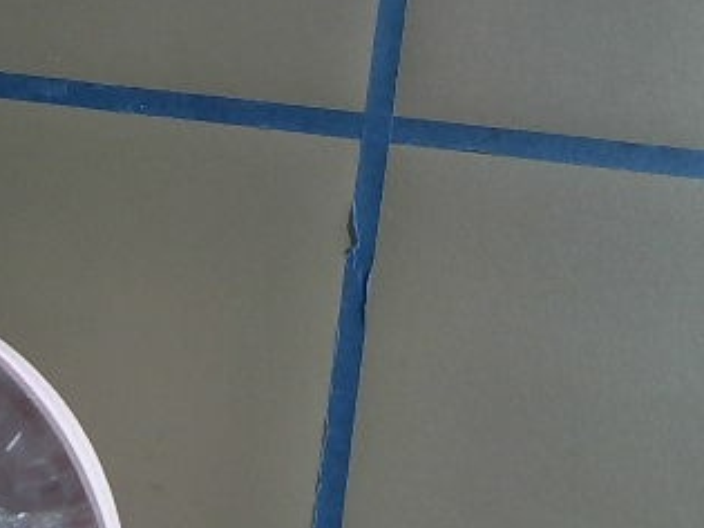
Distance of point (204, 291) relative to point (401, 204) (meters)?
0.079 meters
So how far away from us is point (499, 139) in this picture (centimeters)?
37.9 centimeters
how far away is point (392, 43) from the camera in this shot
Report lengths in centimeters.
37.8 centimeters
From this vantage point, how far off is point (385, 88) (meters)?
0.379 meters
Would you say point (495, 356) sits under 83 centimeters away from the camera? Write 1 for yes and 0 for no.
1
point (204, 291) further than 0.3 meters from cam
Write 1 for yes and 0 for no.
1
